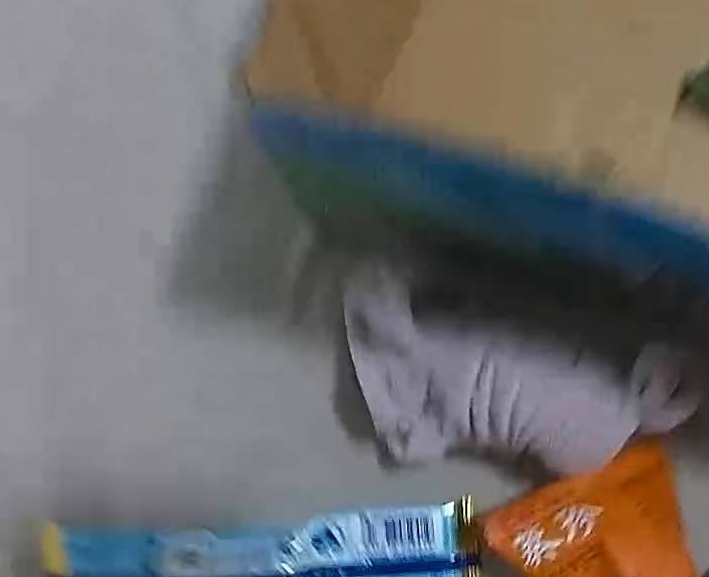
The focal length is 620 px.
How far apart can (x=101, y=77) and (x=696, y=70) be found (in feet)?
0.852

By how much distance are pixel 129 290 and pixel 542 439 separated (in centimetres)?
16.4

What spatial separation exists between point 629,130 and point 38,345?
9.81 inches

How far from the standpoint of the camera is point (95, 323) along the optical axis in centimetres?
23.1

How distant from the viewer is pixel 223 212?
23.6 centimetres

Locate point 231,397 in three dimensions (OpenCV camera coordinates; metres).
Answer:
(-0.045, 0.037, 0.218)

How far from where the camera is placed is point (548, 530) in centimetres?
17.7

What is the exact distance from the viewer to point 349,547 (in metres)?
0.193

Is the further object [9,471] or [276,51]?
[9,471]

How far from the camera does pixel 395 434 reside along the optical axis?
0.193 meters

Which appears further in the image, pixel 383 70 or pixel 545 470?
pixel 383 70

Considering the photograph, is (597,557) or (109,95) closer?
(597,557)

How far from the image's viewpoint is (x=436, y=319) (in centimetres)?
19.3

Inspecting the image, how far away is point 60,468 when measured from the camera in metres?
0.219

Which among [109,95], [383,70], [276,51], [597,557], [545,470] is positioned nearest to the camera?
[276,51]

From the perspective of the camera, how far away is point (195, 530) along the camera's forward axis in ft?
0.672

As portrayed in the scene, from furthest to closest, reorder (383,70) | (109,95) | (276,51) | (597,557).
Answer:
1. (109,95)
2. (383,70)
3. (597,557)
4. (276,51)

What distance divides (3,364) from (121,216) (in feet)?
0.258

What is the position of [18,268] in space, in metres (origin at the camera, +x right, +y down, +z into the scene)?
(-0.148, -0.018, 0.242)

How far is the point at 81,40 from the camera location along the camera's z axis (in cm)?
26.9

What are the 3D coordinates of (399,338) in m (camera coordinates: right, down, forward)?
(0.014, 0.015, 0.189)

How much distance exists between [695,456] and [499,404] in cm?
8.5
